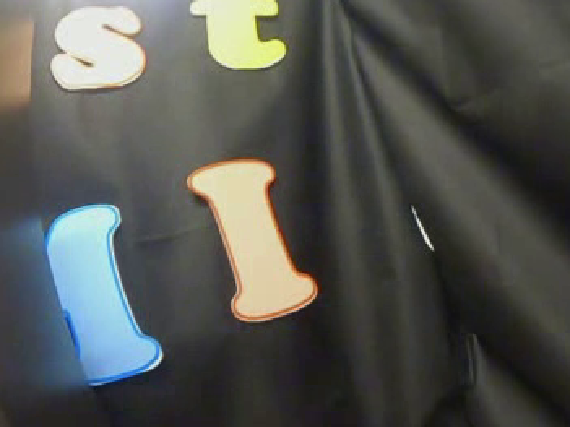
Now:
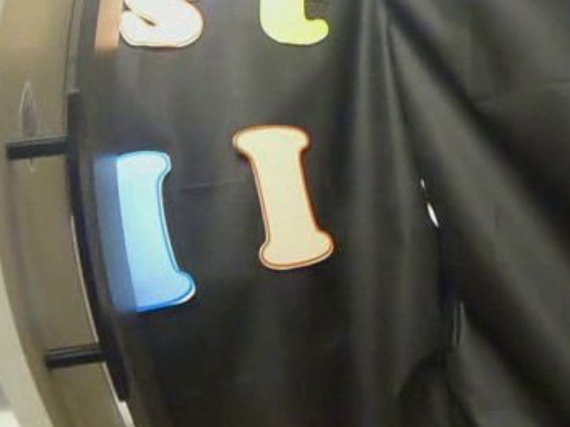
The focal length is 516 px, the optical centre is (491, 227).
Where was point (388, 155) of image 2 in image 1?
[370, 179]
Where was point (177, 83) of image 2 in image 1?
[122, 126]
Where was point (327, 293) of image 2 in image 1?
[318, 341]
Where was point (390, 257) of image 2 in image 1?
[386, 293]
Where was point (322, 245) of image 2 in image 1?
[304, 289]
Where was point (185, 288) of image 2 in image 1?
[152, 353]
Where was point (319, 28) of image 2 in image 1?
[275, 49]
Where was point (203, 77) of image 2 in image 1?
[150, 116]
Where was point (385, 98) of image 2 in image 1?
[359, 117]
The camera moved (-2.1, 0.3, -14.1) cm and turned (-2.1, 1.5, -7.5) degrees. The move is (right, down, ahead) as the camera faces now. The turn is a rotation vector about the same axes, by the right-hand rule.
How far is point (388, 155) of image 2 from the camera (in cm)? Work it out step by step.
In image 1: (370, 179)
Lens distortion: too large to triangulate
Depth by eye ≈ 116.4 cm
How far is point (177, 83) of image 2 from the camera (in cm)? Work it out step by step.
In image 1: (122, 126)
Lens distortion: too large to triangulate
Depth by eye ≈ 82.8 cm
